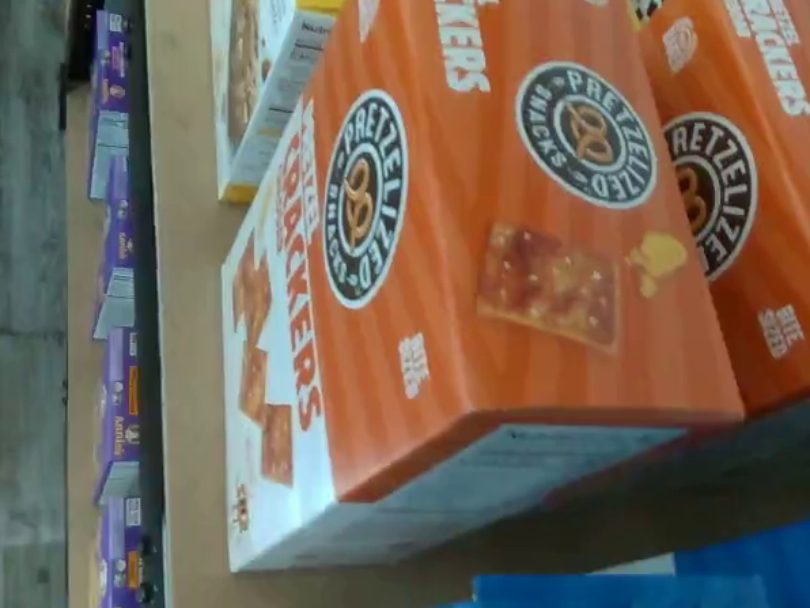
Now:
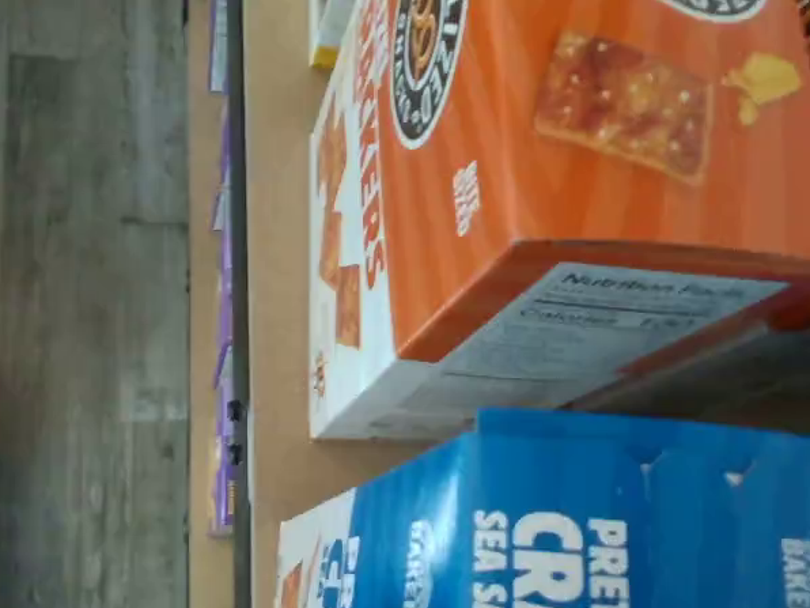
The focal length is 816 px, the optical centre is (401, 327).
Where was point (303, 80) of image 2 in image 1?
[213, 214]
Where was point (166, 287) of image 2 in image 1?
[41, 399]
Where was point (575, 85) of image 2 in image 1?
[507, 270]
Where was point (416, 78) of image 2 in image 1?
[352, 245]
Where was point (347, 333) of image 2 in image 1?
[276, 470]
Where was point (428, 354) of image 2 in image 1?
[370, 496]
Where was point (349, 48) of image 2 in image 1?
[270, 196]
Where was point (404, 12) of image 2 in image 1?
[336, 184]
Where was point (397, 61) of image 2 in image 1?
[330, 225]
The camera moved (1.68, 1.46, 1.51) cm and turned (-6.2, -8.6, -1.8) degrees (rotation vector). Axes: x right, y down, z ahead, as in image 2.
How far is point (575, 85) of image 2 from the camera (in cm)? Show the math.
In image 1: (507, 270)
Lens distortion: small
Corrected for the turn = (507, 270) rotated by (6.2, 8.6, 1.8) degrees = (641, 182)
Parallax in y = 182 - 85 = 97 px
Pixels from centre = 182 - 327 = -145 px
Depth = (focal length * move down - pixels from centre * move ahead) / parallax = (816 * 1.46 - (-145) * 1.51) / 97 = (1191.36 - (-218.95)) / 97 = 1410.31 / 97 = 14.5 cm
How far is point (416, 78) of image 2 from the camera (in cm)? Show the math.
In image 1: (352, 245)
Lens distortion: small
Corrected for the turn = (352, 245) rotated by (6.2, 8.6, 1.8) degrees = (479, 154)
Parallax in y = 154 - 78 = 76 px
Pixels from centre = 154 - 327 = -173 px
Depth = (focal length * move down - pixels from centre * move ahead) / parallax = (816 * 1.46 - (-173) * 1.51) / 76 = (1191.36 - (-261.23)) / 76 = 1452.59 / 76 = 19.1 cm
